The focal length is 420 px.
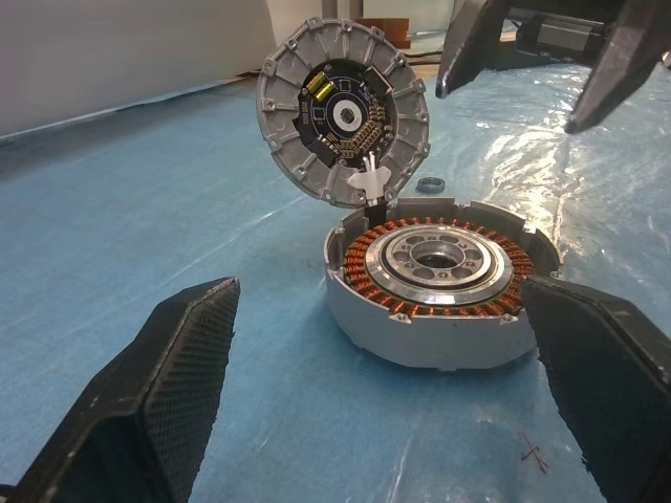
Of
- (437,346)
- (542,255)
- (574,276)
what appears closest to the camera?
(437,346)

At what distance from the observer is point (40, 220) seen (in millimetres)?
289

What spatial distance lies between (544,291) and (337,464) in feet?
0.271

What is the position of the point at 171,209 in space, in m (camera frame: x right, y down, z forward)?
(-0.118, -0.036, 0.290)

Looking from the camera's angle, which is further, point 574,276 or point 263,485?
point 574,276

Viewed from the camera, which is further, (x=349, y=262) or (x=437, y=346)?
(x=349, y=262)

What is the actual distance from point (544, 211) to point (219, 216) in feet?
0.702

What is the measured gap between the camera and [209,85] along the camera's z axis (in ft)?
2.285

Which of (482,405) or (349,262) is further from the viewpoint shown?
(349,262)

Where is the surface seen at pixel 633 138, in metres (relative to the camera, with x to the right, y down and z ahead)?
(0.275, -0.113, 0.376)

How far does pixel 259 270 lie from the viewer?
8.67 inches

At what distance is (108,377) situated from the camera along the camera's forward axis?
0.064 meters

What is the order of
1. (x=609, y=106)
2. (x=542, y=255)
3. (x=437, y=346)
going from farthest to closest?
(x=542, y=255) > (x=437, y=346) > (x=609, y=106)

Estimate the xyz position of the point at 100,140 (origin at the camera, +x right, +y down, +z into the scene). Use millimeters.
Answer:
(-266, -133, 452)

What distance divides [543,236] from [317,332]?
0.104m

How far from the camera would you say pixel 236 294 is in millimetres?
102

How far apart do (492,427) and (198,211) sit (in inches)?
8.97

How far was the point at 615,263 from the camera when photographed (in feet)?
0.696

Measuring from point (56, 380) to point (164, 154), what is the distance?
0.283 metres

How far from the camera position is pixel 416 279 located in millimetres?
158

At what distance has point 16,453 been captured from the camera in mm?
137

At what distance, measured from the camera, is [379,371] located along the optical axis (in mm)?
159

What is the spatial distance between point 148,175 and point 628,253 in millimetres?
353
